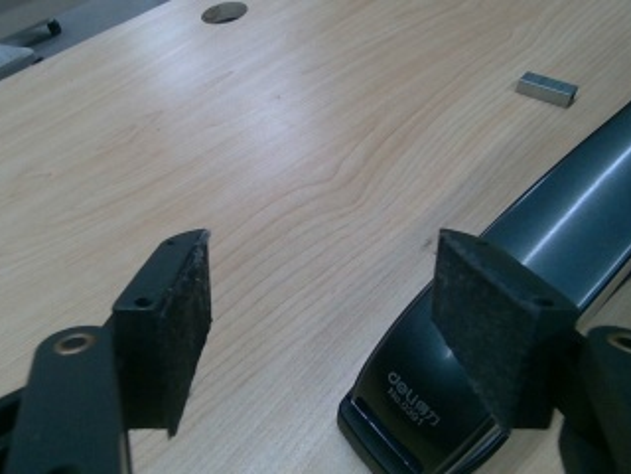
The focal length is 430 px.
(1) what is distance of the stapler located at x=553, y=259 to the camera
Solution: The stapler located at x=553, y=259 sits about 14.2cm away.
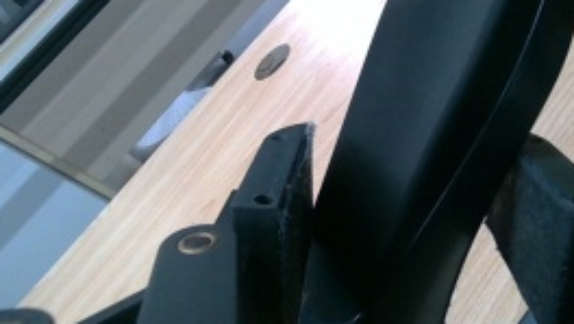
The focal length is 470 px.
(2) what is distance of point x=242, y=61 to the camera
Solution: Point x=242, y=61 sits about 56.0cm away.
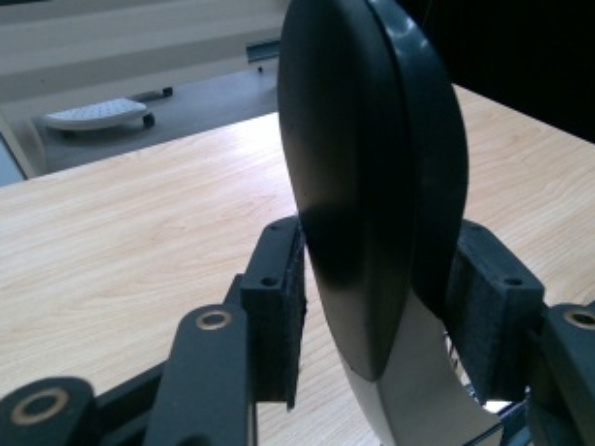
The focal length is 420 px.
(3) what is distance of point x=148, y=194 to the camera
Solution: Point x=148, y=194 sits about 47.1cm away.
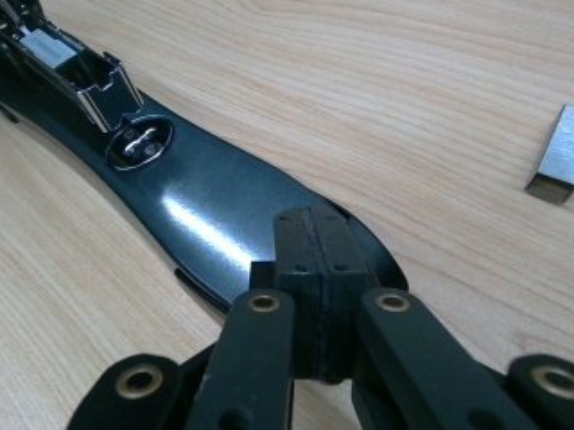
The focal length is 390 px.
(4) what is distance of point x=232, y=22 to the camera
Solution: Point x=232, y=22 sits about 21.1cm away.
